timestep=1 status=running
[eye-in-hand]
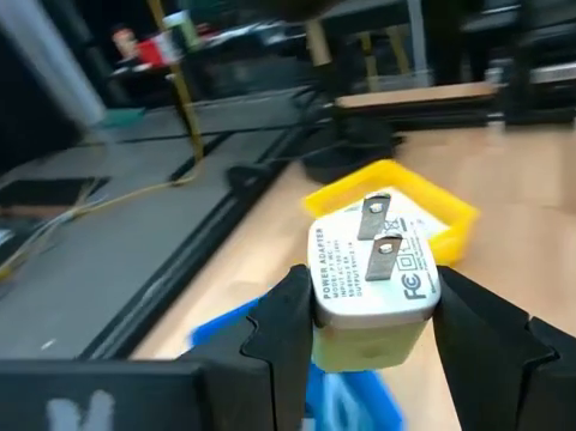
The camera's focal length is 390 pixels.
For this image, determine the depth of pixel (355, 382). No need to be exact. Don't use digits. Two hundred sixty-seven millimetres.
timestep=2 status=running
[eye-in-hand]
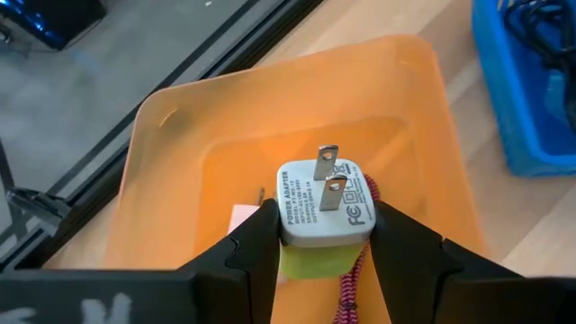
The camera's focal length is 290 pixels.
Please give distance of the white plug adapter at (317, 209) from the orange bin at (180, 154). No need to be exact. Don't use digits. One hundred sixty millimetres.
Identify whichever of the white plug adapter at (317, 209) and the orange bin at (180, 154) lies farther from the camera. The orange bin.
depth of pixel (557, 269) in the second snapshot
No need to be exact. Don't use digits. One hundred fifty-one millimetres.
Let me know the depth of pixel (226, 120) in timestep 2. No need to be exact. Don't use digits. Two hundred fifteen millimetres.
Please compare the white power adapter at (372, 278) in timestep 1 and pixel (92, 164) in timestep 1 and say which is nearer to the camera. The white power adapter at (372, 278) in timestep 1.
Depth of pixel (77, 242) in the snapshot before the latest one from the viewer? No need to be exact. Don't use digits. Two thousand seven hundred twelve millimetres.
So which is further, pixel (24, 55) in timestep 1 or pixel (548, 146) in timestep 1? Pixel (24, 55) in timestep 1.
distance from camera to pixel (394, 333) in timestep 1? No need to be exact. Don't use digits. Ninety-five millimetres.
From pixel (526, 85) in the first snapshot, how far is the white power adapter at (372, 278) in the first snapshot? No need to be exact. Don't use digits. Five hundred thirty-one millimetres.
